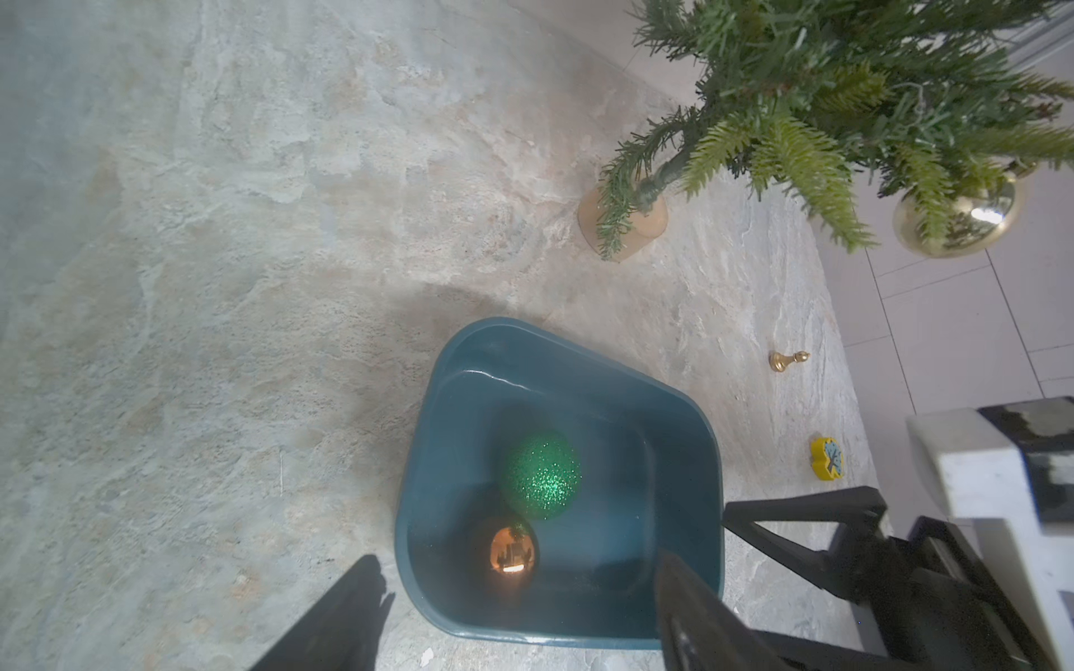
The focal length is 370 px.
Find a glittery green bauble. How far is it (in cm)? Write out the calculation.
Pixel: (538, 481)
Endpoints: (505, 466), (578, 484)
Size in pixels = √((578 - 505)² + (484 - 466)²) = 75 px
True size ≈ 4.8 cm
Depth = focal length · true size / size in pixels = 370 · 4.8 / 75 = 23.7 cm
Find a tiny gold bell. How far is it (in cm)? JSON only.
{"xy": [777, 359], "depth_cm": 48.9}
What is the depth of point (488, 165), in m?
0.342
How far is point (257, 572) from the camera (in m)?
0.198
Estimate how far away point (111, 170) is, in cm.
21.1
